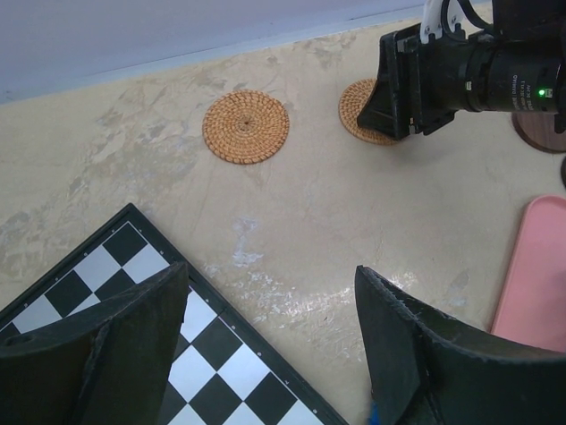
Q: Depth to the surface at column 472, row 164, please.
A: 16.5 inches
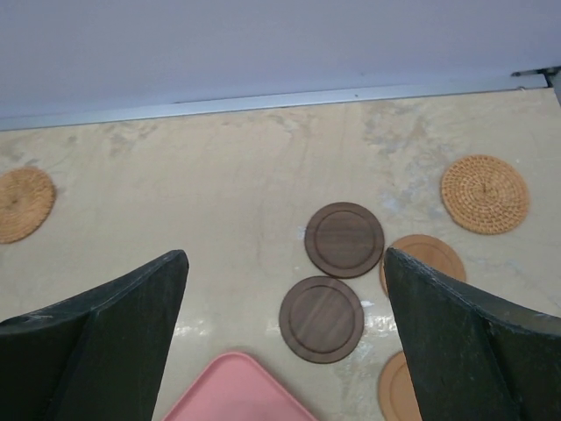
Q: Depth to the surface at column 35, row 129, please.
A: 19.6 inches
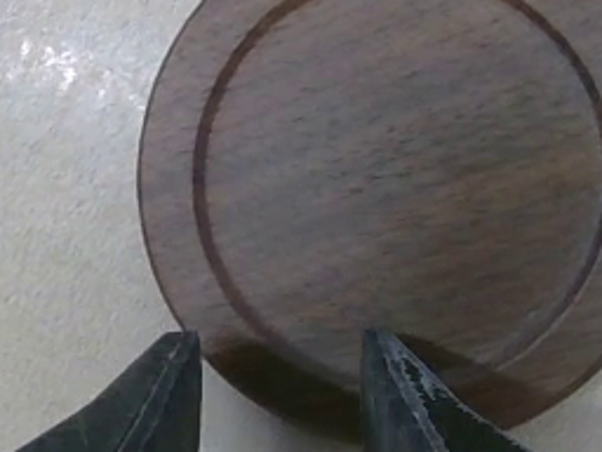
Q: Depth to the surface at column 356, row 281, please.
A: 6.0 inches
